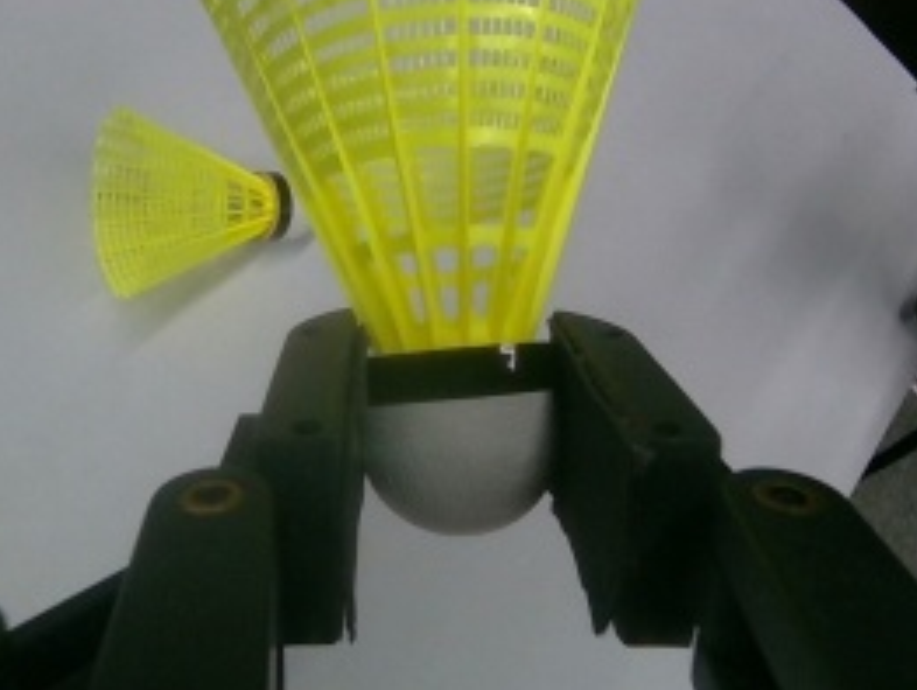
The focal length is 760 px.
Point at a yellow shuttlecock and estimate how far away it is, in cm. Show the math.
Location: (183, 204)
Edge pixels: (151, 122), (205, 256)
Apparent size = √((205 - 151)² + (256 - 122)²) = 144 px
Physical size ≈ 4.8 cm
Distance from the camera = focal length × physical size / apparent size = 760 × 4.8 / 144 = 25.3 cm
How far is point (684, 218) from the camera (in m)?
0.377
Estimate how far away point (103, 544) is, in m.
0.255
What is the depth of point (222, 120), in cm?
31.5
